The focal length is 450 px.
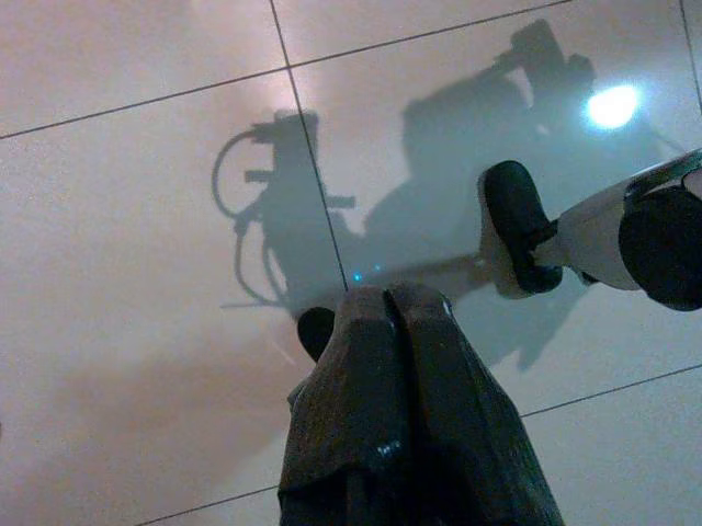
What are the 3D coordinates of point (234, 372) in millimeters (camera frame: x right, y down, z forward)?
(-175, 155, 627)

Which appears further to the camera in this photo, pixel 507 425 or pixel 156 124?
pixel 156 124

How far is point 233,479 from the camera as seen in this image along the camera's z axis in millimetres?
643

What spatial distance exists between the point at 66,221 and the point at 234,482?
433mm

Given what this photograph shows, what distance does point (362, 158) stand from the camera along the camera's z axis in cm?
61.0

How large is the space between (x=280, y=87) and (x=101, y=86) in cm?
23.2

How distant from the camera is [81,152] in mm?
582

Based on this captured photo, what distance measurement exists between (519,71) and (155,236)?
549mm

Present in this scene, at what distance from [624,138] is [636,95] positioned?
0.062 m

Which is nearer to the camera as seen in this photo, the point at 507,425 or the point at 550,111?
the point at 507,425

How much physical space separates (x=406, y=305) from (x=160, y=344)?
61.3cm

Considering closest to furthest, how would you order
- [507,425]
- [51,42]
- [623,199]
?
1. [507,425]
2. [623,199]
3. [51,42]

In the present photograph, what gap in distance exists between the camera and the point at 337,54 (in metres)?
0.592

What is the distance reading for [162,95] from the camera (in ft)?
1.907

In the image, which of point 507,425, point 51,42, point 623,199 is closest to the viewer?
point 507,425

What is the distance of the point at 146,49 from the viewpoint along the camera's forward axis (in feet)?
1.884

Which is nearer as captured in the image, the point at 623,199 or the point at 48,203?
the point at 623,199

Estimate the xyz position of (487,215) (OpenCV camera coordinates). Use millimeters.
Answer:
(185, -67, 635)

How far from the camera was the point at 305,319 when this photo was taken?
24.57 inches

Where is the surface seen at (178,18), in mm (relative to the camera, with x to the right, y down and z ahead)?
(-234, -318, 573)

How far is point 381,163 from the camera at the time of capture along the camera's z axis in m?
0.613

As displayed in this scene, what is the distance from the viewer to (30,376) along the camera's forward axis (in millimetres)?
594

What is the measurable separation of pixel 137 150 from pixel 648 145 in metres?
0.718
